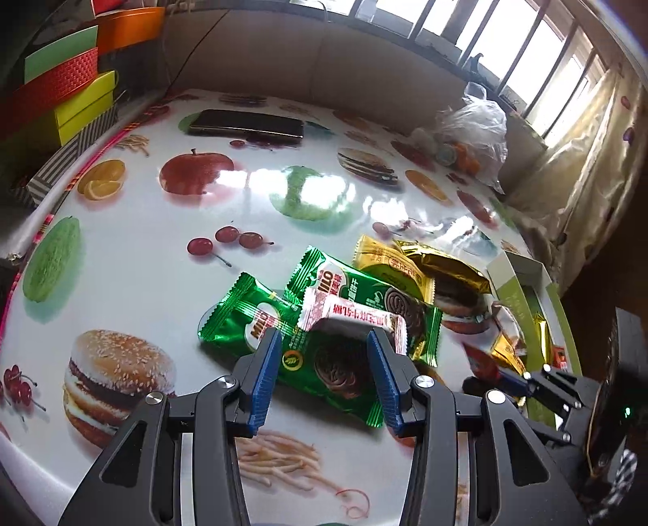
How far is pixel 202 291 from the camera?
0.523 feet

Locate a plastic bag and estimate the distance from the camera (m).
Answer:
(474, 130), 0.371 m

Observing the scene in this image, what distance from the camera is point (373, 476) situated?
12.0 cm

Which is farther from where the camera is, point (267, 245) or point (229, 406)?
point (267, 245)

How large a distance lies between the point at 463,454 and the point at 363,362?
0.429 ft

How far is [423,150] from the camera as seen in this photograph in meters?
0.44

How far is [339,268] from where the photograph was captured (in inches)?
7.34

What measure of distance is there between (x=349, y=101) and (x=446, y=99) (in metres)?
0.24

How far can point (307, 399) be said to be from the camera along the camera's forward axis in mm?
141

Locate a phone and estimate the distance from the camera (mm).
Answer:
(247, 126), 289 mm

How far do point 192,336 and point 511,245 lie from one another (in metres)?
0.48

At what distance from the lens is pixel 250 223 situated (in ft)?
0.67

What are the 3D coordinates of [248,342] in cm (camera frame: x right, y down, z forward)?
(-4.3, 4.2, 13.8)

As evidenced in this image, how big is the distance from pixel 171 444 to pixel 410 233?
0.27 metres

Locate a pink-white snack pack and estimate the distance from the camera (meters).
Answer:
(352, 320), 0.146 meters

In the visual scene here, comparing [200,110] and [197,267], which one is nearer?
[197,267]

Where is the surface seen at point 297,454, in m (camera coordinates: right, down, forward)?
(-0.015, 0.109, 0.119)

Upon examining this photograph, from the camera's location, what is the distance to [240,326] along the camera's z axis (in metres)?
0.14

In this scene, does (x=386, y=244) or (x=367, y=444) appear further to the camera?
(x=386, y=244)

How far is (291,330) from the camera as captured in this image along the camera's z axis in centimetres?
14.9
